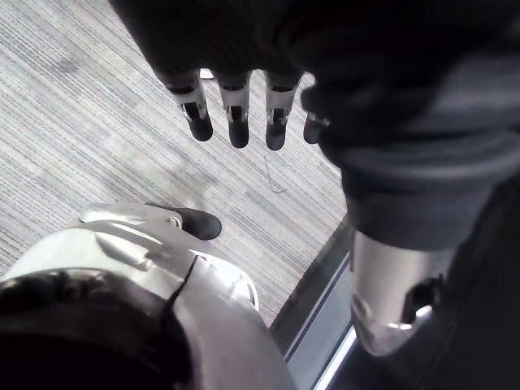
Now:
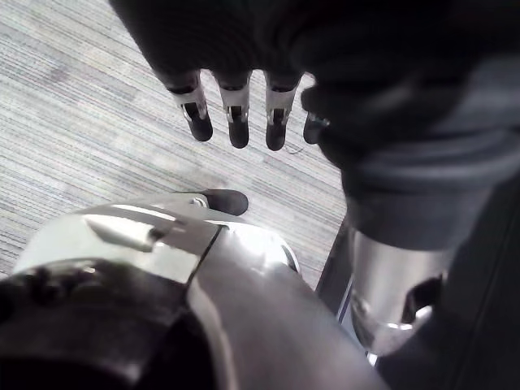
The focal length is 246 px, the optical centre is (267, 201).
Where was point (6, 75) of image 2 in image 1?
[15, 54]
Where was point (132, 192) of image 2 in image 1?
[108, 193]
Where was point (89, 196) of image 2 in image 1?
[64, 187]
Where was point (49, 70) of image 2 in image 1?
[60, 59]
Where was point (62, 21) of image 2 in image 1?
[86, 18]
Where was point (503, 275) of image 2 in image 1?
[447, 356]
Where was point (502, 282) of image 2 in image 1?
[445, 362]
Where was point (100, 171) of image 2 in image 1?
[81, 165]
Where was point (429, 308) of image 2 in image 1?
on the gripper
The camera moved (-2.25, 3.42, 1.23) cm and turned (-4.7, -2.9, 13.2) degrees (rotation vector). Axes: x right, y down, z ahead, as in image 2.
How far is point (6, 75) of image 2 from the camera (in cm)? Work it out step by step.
Same point in image 1: (15, 54)
Lens distortion: too large to triangulate
Estimated depth ~ 47.5 cm
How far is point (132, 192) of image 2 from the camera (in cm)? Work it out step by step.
Same point in image 1: (108, 193)
Lens distortion: small
Corrected for the turn = (108, 193) rotated by (4.7, 2.9, -13.2) degrees = (125, 208)
Shift in y = 208 - 192 = 16 px
Pixels from centre = 208 - 201 = 7 px
Depth = (focal length * move down - pixels from centre * move ahead) / shift = (246 * 3.42 - 7 * 1.23) / 16 = (841.32 - 8.61) / 16 = 832.71 / 16 = 52.0 cm
